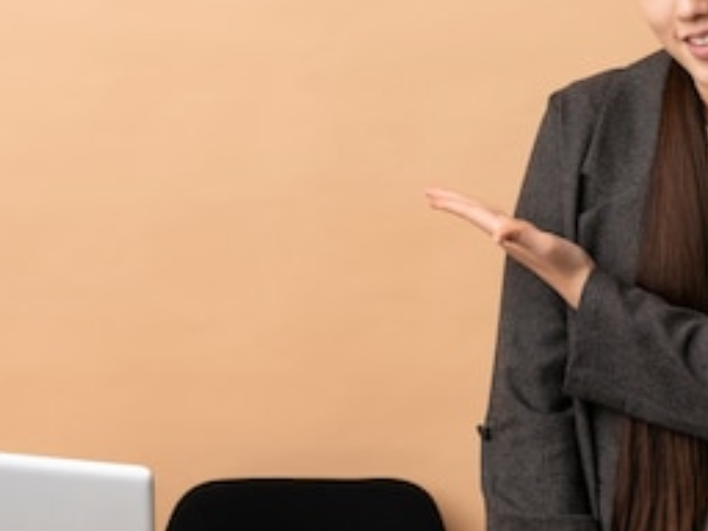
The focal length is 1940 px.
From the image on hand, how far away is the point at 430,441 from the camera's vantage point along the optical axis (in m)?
3.58

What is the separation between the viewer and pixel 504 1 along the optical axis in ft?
11.4

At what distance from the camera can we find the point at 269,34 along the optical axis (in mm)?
3464

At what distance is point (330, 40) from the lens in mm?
3471

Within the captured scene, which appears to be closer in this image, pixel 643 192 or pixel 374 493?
pixel 643 192

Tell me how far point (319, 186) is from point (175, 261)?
0.29 m

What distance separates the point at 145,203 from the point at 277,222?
0.79 feet

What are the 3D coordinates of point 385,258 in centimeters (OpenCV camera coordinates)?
(6, -1, 353)

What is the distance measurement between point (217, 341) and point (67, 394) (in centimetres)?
29

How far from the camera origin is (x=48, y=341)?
352 centimetres

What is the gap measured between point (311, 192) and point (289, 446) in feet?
1.55

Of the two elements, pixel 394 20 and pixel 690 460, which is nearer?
pixel 690 460

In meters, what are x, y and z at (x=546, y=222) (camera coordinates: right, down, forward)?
(0.22, -0.05, 2.20)

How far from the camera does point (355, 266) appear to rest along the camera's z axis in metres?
3.53

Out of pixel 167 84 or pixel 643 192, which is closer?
pixel 643 192

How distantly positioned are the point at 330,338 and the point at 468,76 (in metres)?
0.54

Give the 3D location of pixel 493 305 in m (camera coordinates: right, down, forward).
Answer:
(0.25, 0.07, 3.55)

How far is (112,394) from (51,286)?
23 centimetres

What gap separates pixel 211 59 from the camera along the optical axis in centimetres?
347

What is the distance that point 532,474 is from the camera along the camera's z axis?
2.14m

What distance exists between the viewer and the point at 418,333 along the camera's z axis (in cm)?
355
